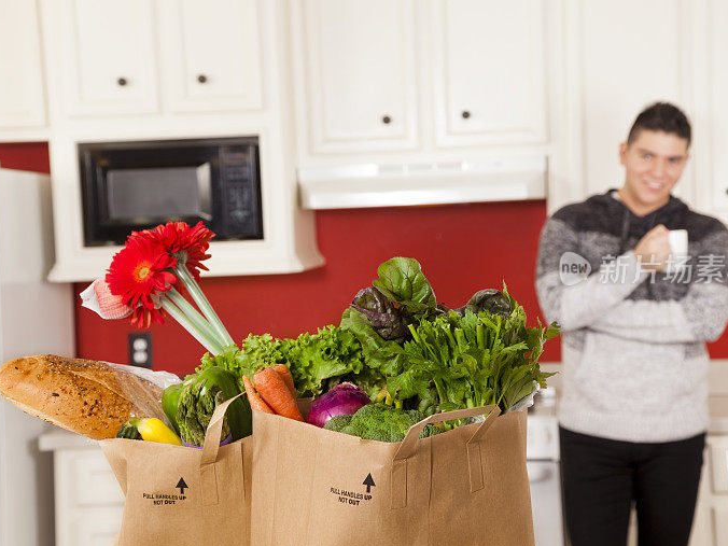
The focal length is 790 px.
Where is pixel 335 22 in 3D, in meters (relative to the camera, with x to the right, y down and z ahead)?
(-0.09, -0.79, 2.46)

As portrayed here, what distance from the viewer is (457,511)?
2.31 ft

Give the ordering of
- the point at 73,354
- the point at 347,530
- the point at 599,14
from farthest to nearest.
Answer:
the point at 73,354
the point at 599,14
the point at 347,530

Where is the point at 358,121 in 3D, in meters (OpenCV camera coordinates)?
(-0.02, -0.48, 2.47)

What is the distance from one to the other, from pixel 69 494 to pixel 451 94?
167 centimetres

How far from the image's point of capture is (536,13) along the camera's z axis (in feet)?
7.85

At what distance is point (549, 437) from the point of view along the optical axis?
218cm

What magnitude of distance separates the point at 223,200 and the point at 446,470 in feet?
6.02

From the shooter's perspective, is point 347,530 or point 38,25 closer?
point 347,530

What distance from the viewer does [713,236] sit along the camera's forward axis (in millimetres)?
2066

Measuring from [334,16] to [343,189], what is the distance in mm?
542

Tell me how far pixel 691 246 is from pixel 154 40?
166 cm

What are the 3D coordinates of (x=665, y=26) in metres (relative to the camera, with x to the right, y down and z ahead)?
(0.90, -0.73, 2.34)

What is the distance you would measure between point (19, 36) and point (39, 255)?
70 cm

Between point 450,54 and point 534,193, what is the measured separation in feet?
1.65

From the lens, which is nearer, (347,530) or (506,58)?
(347,530)

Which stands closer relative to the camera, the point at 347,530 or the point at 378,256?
the point at 347,530

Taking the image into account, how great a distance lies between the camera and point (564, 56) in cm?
240

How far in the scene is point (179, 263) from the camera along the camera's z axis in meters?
0.79

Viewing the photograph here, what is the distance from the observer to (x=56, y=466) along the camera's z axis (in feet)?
7.74

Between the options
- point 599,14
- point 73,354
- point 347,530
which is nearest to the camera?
point 347,530

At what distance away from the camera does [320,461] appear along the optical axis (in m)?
0.69

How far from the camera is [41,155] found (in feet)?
9.07
